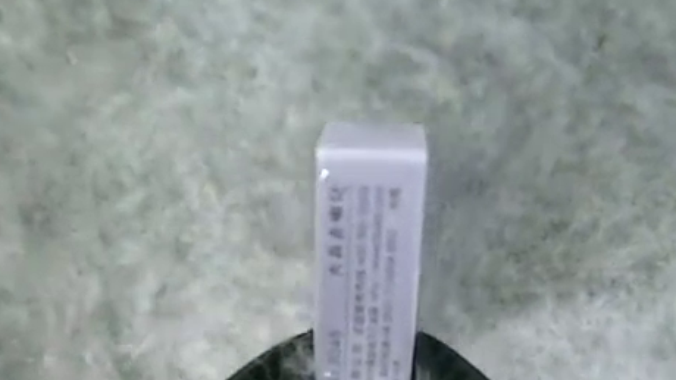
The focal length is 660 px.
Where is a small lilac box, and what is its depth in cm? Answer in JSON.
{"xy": [372, 267], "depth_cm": 10.6}
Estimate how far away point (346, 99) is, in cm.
12.9
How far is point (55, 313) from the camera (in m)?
0.152
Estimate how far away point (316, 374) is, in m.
0.116
